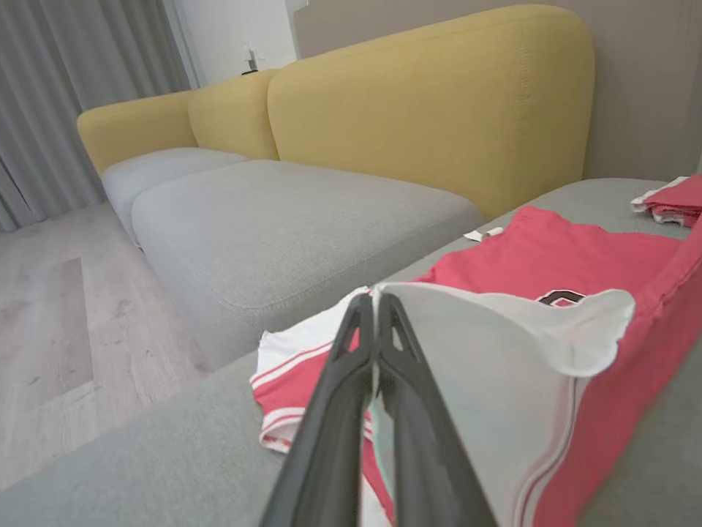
Operator: Of the surface at (458, 225) and the surface at (95, 433), which has the smaller depth?
Robot: the surface at (458, 225)
Operator: Please verify whether the lens is less than 6000mm from the surface at (112, 21).
Robot: yes
Operator: Please report the distance between the lens and the surface at (167, 429). Use mm.
Robot: 285mm
Operator: What is the direct line distance between the surface at (631, 28) and the surface at (167, 429) in mm?
Robot: 1027mm
Operator: What's the camera's distance to the surface at (448, 103) in mm?
Robot: 761mm
Operator: Which lies at a shorter distance from the camera: the surface at (631, 28) or the surface at (105, 263)?
Robot: the surface at (631, 28)
Operator: Checking: how far is the surface at (95, 433) from the surface at (105, 263) in mm?
Robot: 1175mm
Operator: what is distance between the surface at (458, 225) and the surface at (448, 103)
Use mm.
Robot: 281mm
